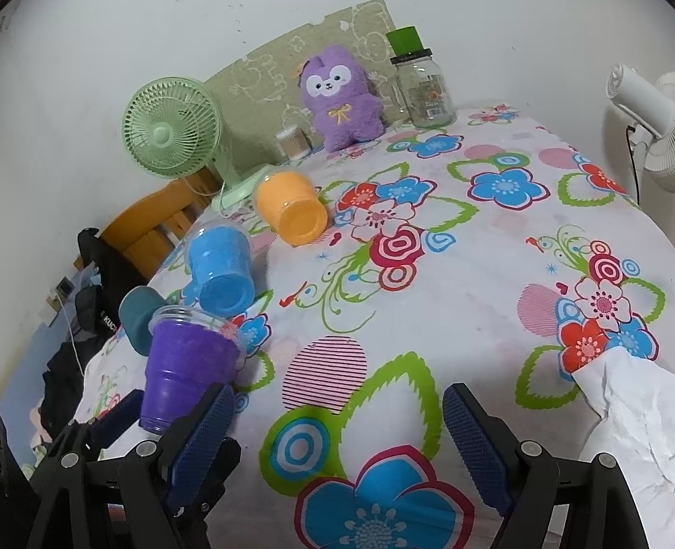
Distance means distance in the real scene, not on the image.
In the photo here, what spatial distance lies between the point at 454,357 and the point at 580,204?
0.18 metres

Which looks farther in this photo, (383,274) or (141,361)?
(141,361)

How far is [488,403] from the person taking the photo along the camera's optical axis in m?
0.12

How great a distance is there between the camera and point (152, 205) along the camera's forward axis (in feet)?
2.53

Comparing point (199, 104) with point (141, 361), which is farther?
point (199, 104)

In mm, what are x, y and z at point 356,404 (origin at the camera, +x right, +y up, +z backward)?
(11, -71, -153)

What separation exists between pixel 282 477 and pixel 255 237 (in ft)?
1.02

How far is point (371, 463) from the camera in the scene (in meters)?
0.12

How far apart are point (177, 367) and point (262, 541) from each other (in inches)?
4.45

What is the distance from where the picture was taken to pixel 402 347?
169mm

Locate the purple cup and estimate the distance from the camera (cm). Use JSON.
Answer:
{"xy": [185, 363], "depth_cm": 15.9}

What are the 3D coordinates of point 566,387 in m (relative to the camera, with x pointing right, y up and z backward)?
(0.113, -0.051, -0.106)

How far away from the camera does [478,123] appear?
40.6cm

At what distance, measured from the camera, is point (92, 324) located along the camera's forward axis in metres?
0.79

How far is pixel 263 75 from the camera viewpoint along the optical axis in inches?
21.62

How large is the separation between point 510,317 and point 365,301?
101 mm

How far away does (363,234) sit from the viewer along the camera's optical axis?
0.28 meters

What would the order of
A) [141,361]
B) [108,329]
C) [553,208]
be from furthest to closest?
[108,329], [141,361], [553,208]
